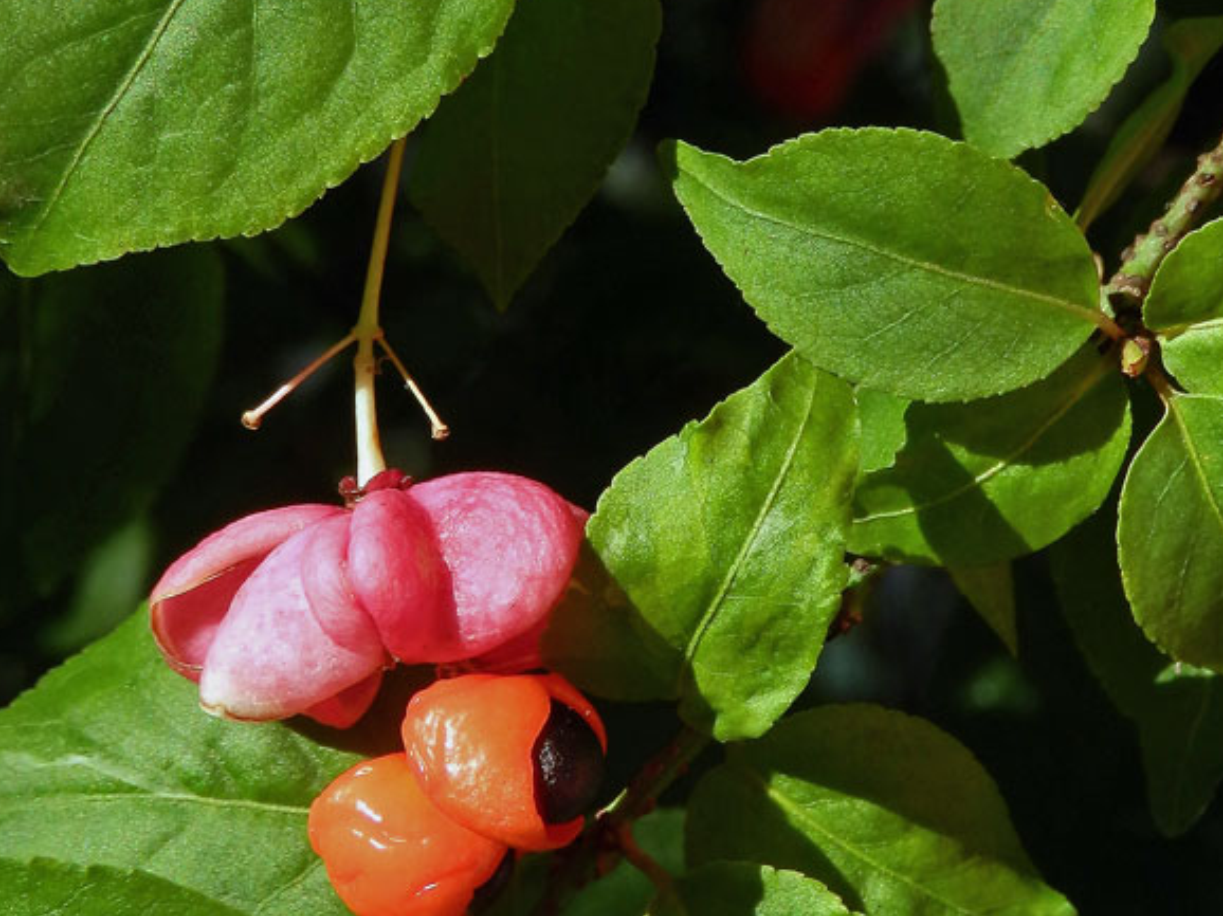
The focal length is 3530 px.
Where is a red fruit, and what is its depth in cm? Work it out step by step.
Position in the image: (360, 589)
Edges: (161, 646), (582, 523)
Size in pixels = √((582 - 161)² + (646 - 523)²) = 439 px
Real size ≈ 1.5 cm
Distance from the camera = focal length · real size / size in pixels = 3530 · 1.5 / 439 = 12.1 cm
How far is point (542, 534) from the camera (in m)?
0.123
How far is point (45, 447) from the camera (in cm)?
16.2
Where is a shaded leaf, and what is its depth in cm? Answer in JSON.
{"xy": [906, 857], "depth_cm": 12.8}
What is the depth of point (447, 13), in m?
0.123
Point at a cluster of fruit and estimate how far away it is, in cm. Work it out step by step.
Position in the image: (379, 616)
Edges: (303, 506), (506, 866)
Size in pixels = √((506 - 303)² + (866 - 506)²) = 413 px
Real size ≈ 1.4 cm
Distance from the camera = focal length · real size / size in pixels = 3530 · 1.4 / 413 = 12.0 cm
